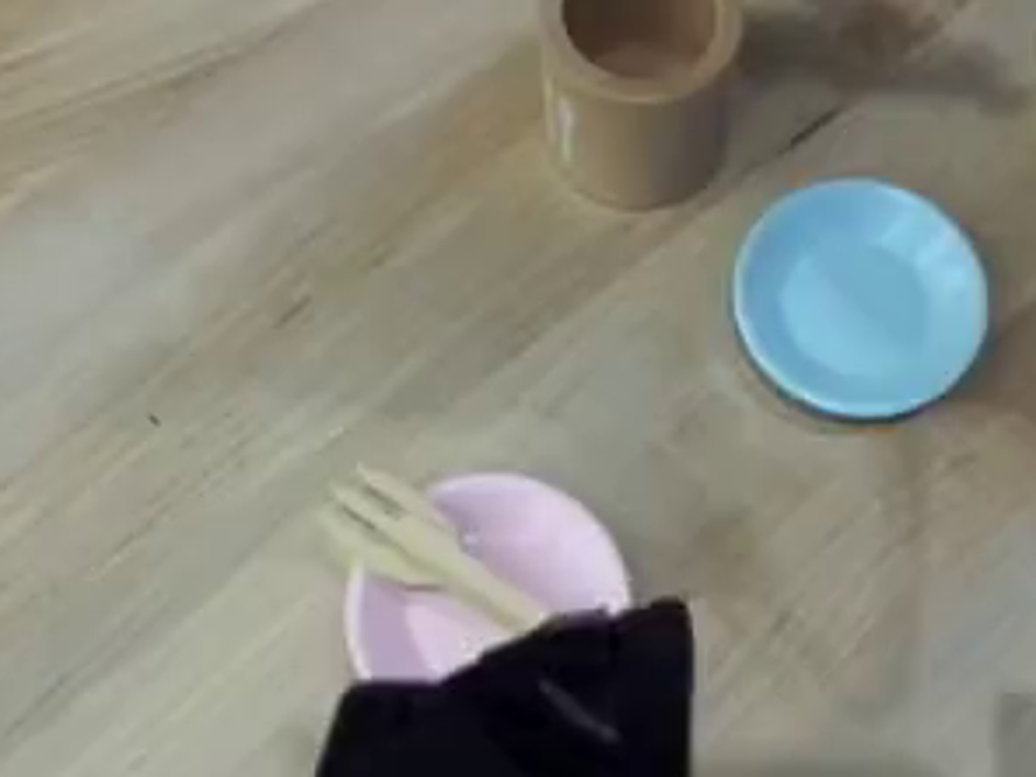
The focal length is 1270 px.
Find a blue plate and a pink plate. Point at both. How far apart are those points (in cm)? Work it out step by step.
Blue plate: at (859, 292), depth ≈ 40.0 cm
Pink plate: at (540, 540), depth ≈ 36.8 cm
Offset in the image plane ≈ 12.4 cm
Depth offset = 40.0 − 36.8 = 3.2 cm
Distance = √(offset in the image plane² + depth offset²) = √(12.4² + 3.2²) = 12.8 cm
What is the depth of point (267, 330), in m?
0.39
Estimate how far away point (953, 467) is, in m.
0.39
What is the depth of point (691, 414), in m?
0.39
